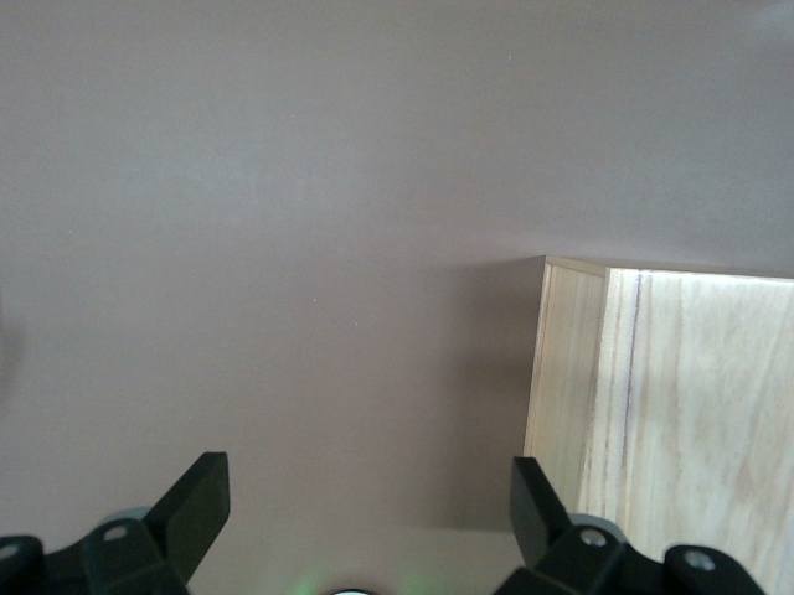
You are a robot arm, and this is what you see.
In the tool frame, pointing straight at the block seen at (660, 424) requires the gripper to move down.
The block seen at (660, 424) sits 39.6 cm from the gripper's fingertips.
